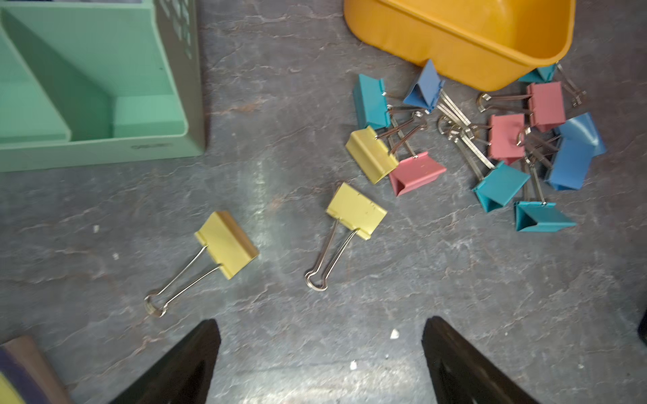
Query: Would nudging the camera rightward bring the teal binder clip seen at [540, 217] closer to the middle of the view?
Result: yes
Query: If the blue clip seen at [369, 97] tows the teal binder clip seen at [540, 217] behind it, which way is the pair heading in the image, right or left?
Result: left
Query: Nudging the blue clip seen at [369, 97] sideways with fingers on its right side in the camera's view: toward the gripper or away from the gripper?
Result: toward the gripper
